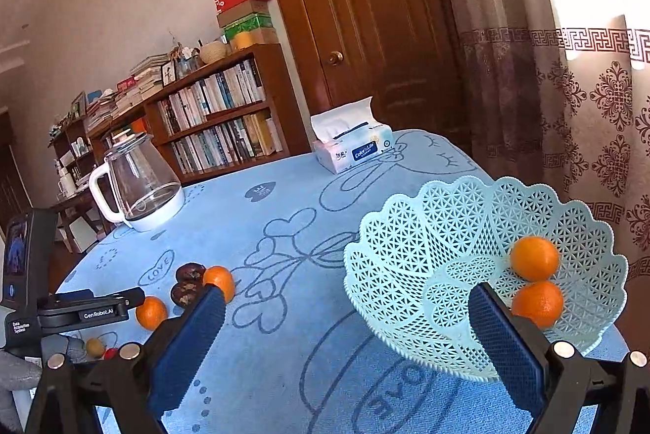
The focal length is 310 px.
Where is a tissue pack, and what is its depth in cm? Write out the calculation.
Pixel: (348, 132)
Opposite edges: (337, 107), (362, 162)
Apparent size = √((362 - 337)² + (162 - 107)²) = 60 px
Real size ≈ 11.1 cm
Depth = focal length · real size / apparent size = 310 · 11.1 / 60 = 57.4 cm
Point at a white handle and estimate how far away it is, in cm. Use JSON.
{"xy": [117, 217], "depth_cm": 55.1}
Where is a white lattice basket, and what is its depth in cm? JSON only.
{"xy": [417, 260], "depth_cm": 26.9}
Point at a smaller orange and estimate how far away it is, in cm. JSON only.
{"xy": [216, 275], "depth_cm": 29.2}
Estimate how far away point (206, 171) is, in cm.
158.5
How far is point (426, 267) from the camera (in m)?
0.266
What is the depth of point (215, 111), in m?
1.421
